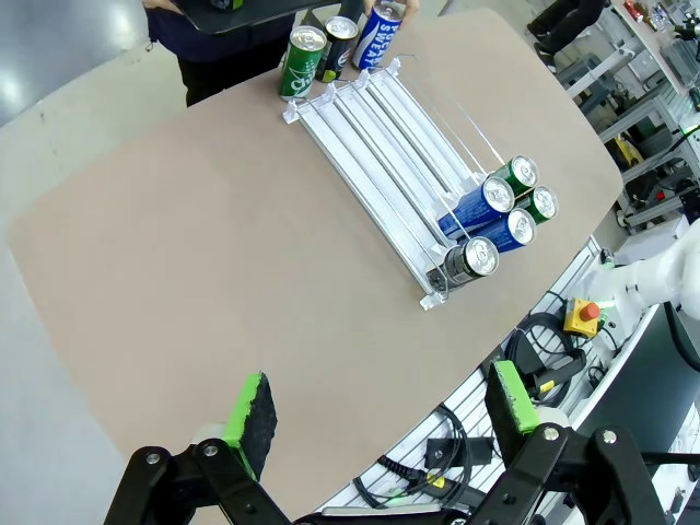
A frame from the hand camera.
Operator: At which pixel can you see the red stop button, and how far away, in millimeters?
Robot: 582,315, 793 millimetres
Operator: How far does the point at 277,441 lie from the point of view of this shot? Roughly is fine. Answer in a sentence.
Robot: It's roughly 499 millimetres from the lens.
